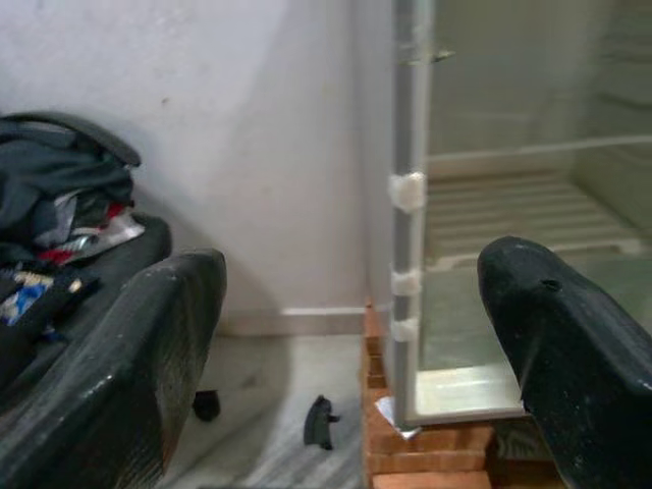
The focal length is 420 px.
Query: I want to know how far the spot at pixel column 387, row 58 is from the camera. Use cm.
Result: 39.7 cm
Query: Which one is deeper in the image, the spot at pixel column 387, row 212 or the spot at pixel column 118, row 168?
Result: The spot at pixel column 118, row 168
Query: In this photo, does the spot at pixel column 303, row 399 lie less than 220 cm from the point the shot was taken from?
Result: Yes
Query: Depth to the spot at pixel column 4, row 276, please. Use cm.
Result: 59.0 cm
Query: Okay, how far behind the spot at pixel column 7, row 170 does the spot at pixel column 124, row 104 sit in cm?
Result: 19.4 cm
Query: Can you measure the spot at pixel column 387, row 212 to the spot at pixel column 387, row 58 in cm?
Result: 17.7 cm
